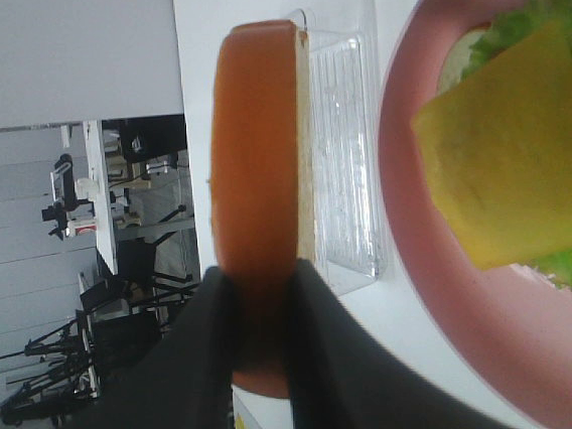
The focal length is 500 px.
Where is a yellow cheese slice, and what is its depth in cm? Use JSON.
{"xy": [494, 136], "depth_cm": 20.6}
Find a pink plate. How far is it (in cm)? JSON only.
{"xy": [508, 322], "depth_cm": 24.4}
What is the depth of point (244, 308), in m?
0.105
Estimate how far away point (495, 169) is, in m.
0.209
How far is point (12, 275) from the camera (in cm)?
444.8
